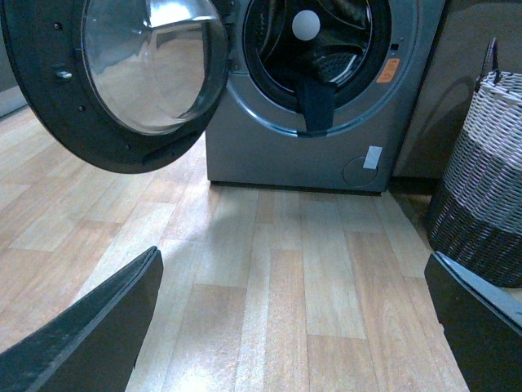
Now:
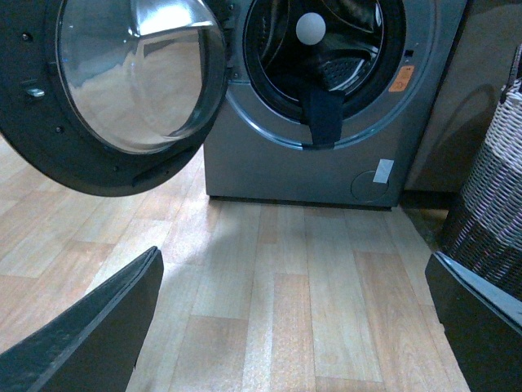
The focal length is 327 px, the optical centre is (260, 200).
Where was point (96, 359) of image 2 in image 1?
on the gripper
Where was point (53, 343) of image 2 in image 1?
on the gripper
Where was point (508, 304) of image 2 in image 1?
on the gripper
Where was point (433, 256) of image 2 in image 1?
on the gripper
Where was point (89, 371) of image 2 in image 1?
on the gripper
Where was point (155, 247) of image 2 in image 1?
on the gripper
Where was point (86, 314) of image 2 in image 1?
on the gripper
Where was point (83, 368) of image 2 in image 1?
on the gripper
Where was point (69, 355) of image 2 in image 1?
on the gripper
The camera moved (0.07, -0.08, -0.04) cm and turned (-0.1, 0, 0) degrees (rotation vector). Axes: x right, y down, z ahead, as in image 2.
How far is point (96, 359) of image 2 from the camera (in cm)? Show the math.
Same point in image 1: it moves with the camera, so can't triangulate
Depth ≈ 6.9 cm
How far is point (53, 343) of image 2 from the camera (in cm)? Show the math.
Same point in image 1: it moves with the camera, so can't triangulate
Depth ≈ 6.3 cm
